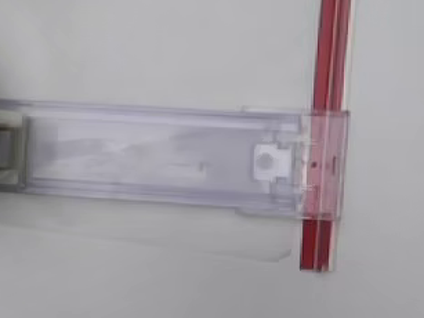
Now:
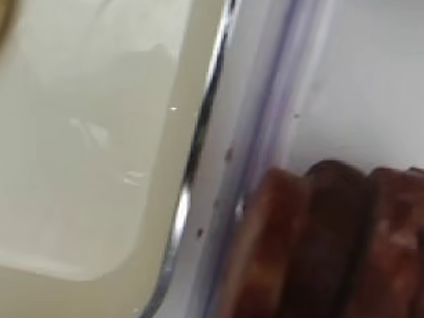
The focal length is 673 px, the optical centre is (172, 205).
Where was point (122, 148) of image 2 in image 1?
out of view
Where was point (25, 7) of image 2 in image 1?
out of view
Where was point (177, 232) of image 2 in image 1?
out of view
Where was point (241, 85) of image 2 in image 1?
out of view
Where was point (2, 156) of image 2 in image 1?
out of view
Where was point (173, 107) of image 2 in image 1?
out of view
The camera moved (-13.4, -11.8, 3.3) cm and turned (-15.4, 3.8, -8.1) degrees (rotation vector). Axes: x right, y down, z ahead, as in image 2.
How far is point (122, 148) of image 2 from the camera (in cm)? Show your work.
Match in image 1: out of view, so can't triangulate
Depth by eye ≈ 18.6 cm
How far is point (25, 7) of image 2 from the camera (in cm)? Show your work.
Match in image 1: out of view, so can't triangulate
Depth by eye ≈ 17.4 cm
